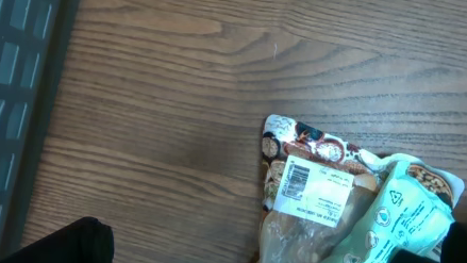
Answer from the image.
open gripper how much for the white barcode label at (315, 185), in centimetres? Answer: 4.7
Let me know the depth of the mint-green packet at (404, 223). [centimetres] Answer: 23.0
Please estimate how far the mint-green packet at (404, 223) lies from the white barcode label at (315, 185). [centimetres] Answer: 6.4
